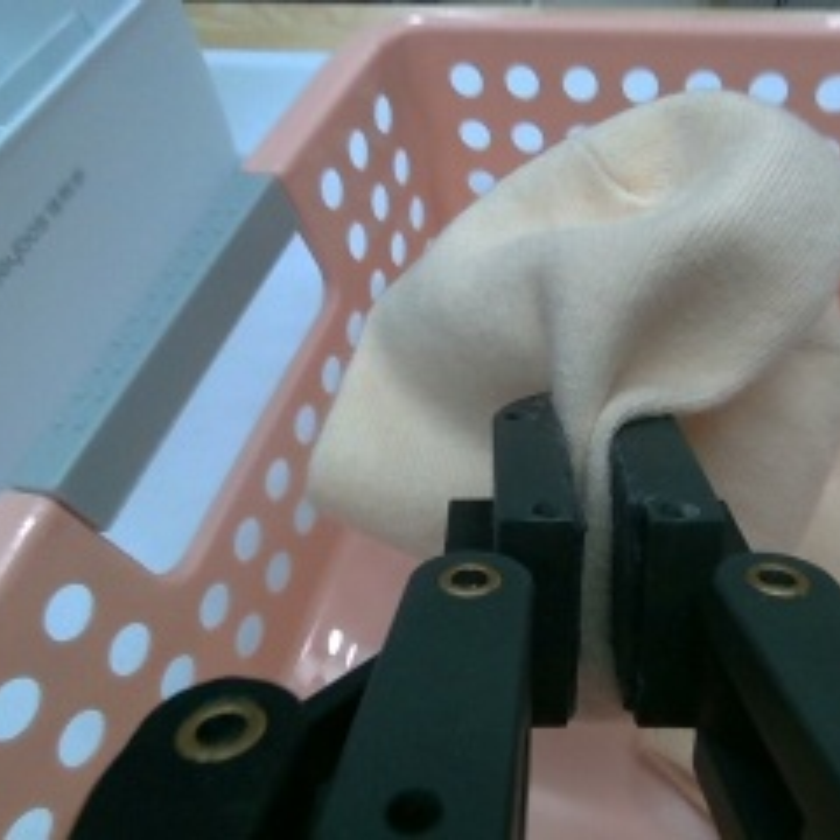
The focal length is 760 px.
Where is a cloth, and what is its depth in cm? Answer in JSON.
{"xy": [624, 288], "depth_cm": 9.4}
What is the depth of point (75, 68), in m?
0.210
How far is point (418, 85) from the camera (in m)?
0.199
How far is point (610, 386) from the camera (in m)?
0.099
